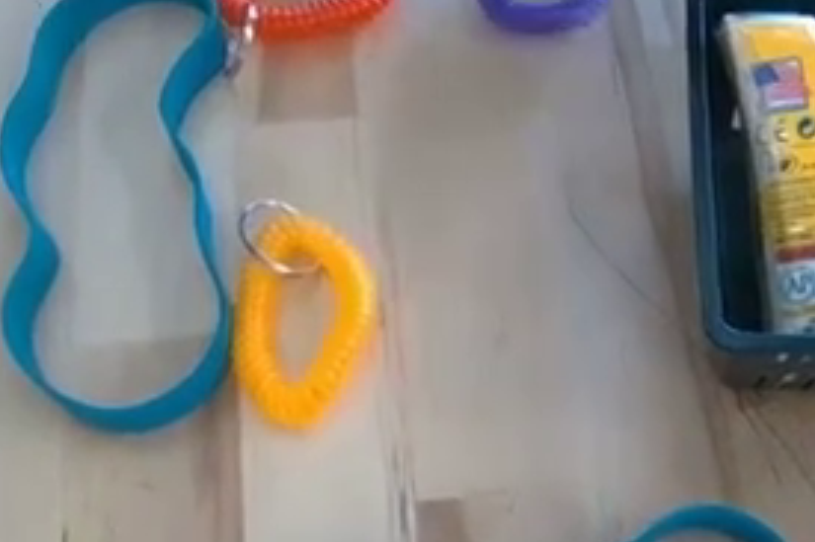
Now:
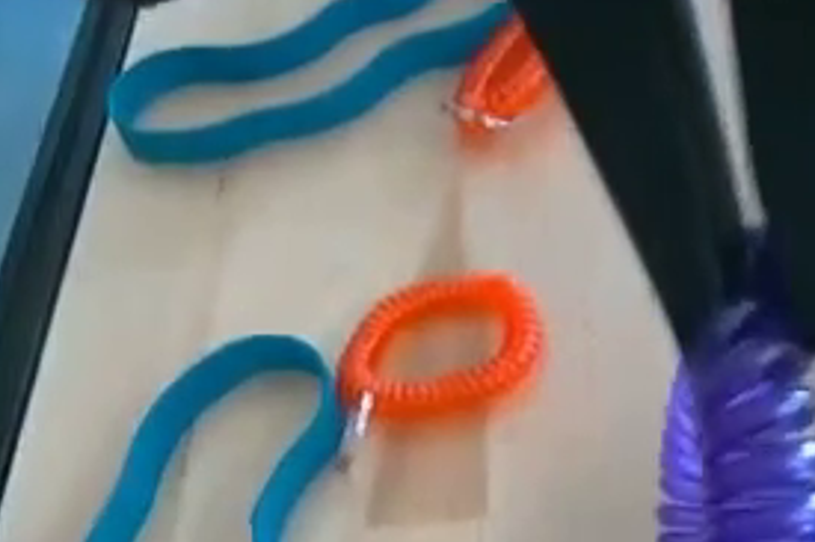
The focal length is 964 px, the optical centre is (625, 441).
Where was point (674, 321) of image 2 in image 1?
moved
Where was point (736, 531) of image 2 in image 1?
moved
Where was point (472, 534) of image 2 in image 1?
[348, 128]
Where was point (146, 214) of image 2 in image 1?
out of view
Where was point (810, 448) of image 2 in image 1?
moved
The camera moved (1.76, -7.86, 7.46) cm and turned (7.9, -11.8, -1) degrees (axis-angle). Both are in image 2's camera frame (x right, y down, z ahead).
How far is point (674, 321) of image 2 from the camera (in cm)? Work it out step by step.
In image 1: it moved, so can't triangulate
Depth by eye ≈ 7.5 cm
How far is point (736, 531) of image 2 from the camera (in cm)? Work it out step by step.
In image 1: it moved, so can't triangulate
Depth by eye ≈ 7.2 cm
